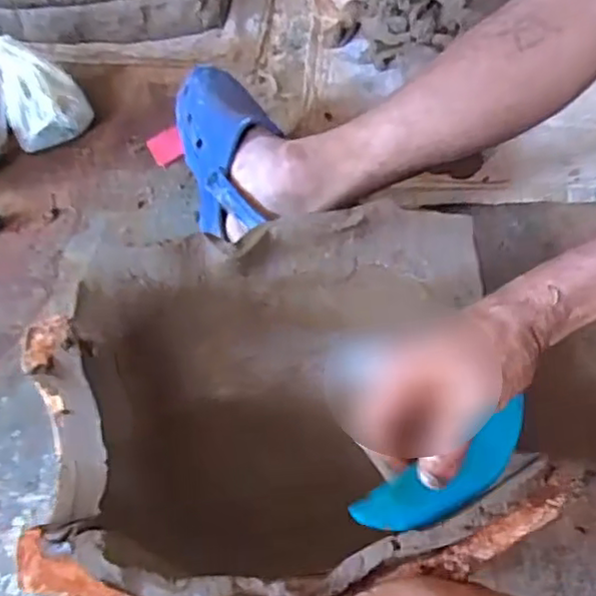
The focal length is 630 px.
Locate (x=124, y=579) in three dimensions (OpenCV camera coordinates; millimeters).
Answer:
(-97, 159, 345)

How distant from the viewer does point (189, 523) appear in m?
0.456

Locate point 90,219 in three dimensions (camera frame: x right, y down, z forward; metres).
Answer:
(-0.228, -0.080, 0.761)

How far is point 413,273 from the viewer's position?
19.23 inches

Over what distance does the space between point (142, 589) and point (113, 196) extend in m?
0.528

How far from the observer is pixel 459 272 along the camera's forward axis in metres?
0.479

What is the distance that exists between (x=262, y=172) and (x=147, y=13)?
426 mm

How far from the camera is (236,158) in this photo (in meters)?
0.646

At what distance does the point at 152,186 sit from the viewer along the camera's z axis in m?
0.787

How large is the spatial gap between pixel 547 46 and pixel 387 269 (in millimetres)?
247

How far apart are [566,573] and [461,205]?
39.9cm

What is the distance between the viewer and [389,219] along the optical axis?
18.72 inches

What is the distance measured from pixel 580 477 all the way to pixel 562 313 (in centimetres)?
22.2

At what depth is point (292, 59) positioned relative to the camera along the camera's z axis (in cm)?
88.8

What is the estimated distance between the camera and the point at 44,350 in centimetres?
46.8

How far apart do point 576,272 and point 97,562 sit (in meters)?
0.318

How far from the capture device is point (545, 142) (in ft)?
2.411

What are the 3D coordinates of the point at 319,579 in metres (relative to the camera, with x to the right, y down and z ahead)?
(0.013, 0.163, 0.344)
